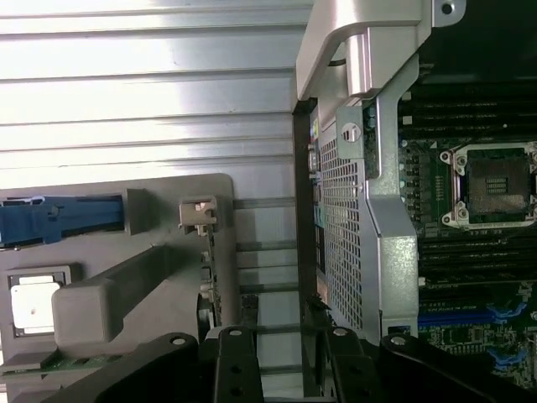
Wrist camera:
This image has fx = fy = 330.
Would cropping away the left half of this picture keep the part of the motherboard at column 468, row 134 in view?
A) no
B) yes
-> B
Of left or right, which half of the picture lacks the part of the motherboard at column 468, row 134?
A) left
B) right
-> A
